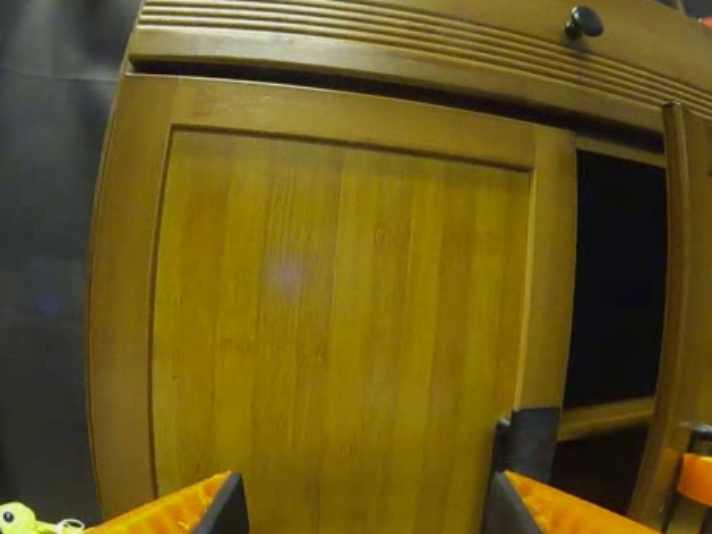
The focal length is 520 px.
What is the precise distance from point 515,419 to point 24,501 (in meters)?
0.74

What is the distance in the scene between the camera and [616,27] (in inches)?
12.25

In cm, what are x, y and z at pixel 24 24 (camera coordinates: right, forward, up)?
(-49.7, 54.6, 40.0)

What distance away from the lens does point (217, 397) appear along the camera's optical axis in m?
0.25

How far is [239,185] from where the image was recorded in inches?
10.08

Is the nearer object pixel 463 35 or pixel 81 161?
pixel 463 35

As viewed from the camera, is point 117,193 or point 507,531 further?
point 117,193

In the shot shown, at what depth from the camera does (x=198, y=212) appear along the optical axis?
9.87 inches

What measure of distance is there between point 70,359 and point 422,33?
24.20 inches

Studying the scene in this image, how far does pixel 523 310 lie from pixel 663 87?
23.4cm

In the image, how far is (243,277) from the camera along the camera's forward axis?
257mm

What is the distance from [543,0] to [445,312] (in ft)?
0.86

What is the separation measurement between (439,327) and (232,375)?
11.8 cm

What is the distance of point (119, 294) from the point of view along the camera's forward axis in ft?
0.78

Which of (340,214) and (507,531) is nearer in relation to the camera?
(507,531)

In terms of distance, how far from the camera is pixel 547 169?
0.970 ft

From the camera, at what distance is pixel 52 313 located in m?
0.59

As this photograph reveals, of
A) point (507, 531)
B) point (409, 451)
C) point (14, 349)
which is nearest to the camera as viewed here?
point (507, 531)

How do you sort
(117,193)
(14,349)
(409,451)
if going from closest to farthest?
(117,193) → (409,451) → (14,349)

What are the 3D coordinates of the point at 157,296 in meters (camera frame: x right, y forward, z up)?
(-0.102, 0.246, -0.018)

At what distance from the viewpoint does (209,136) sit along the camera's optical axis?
25.1 centimetres

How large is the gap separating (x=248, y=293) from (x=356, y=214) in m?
0.07

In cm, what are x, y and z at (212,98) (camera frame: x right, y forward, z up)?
(-7.7, 24.9, 10.1)
